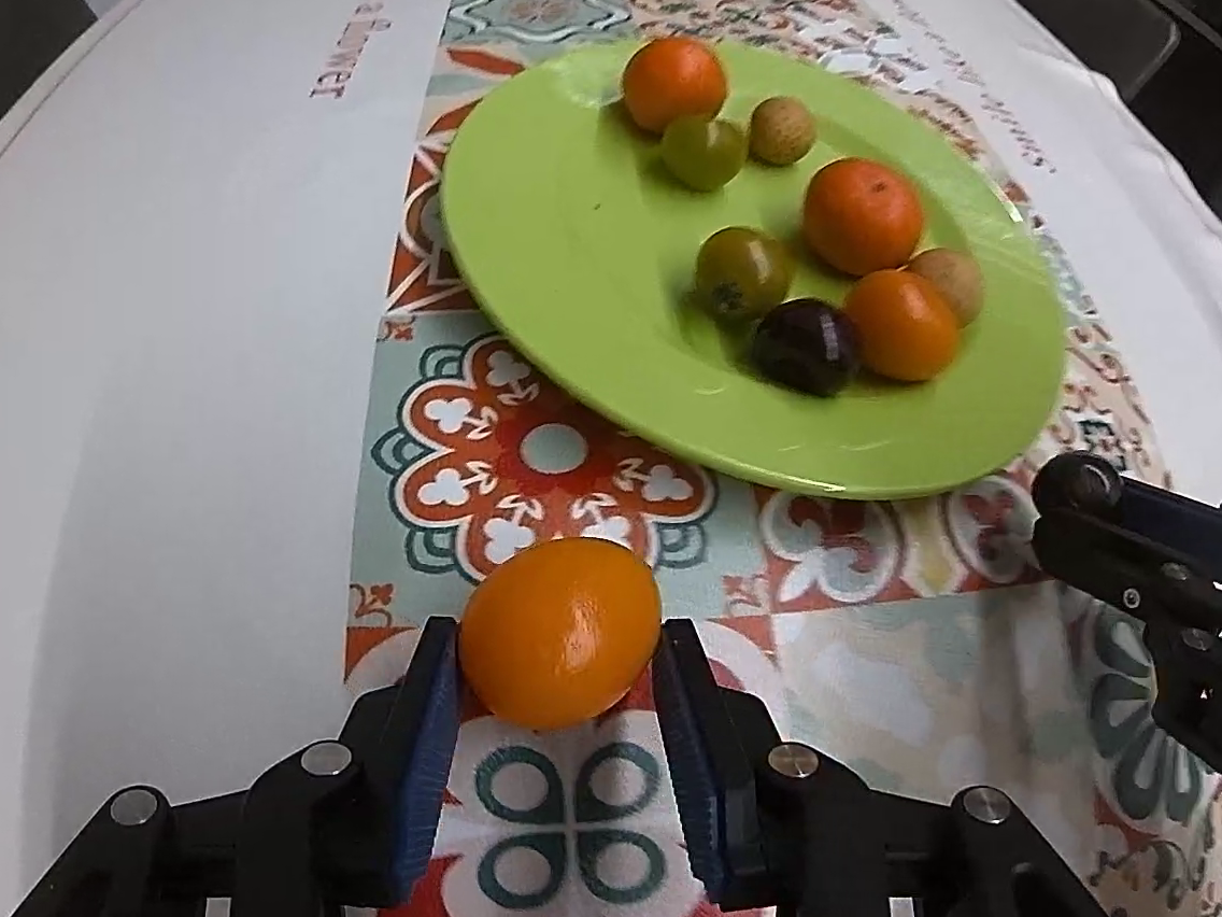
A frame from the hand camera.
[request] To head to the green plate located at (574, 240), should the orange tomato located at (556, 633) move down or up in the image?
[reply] up
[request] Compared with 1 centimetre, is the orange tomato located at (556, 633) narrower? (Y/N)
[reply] N.
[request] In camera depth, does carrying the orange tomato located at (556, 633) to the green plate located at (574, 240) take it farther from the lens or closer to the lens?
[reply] farther
